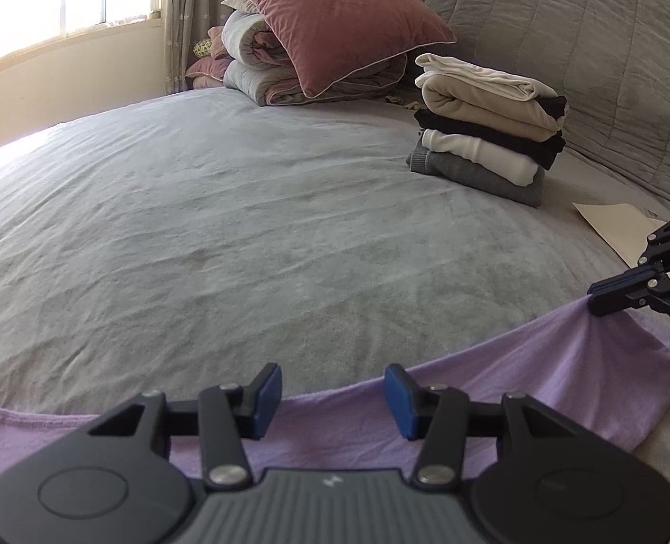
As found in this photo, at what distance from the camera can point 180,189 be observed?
39.5 centimetres

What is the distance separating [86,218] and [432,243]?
37.3 centimetres

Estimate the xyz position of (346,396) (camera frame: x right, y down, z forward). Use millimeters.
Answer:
(6, 63, 173)

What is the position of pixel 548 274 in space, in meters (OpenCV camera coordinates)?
(0.189, 0.000, 0.276)

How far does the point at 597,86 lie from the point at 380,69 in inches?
24.03

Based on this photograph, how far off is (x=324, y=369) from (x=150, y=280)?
0.156 metres

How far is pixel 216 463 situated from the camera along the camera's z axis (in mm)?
61

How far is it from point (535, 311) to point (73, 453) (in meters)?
0.279

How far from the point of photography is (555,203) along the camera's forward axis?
0.436m

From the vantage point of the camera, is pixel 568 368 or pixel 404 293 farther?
pixel 404 293

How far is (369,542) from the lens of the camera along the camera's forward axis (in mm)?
41

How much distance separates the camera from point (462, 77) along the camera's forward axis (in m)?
0.389

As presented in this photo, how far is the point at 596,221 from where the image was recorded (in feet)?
1.249

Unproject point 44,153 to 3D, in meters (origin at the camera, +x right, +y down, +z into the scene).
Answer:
(-0.724, -0.308, 0.632)

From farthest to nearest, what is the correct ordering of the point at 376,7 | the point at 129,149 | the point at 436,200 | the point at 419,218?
the point at 376,7, the point at 129,149, the point at 436,200, the point at 419,218

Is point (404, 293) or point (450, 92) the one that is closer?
point (404, 293)

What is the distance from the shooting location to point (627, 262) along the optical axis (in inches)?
12.00

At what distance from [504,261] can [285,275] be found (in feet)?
0.619

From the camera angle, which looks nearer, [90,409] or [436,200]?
[90,409]

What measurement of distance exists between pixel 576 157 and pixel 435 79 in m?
0.466

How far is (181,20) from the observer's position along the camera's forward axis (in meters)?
1.644

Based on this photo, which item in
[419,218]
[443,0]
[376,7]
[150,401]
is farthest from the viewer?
[443,0]

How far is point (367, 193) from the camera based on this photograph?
0.396 meters
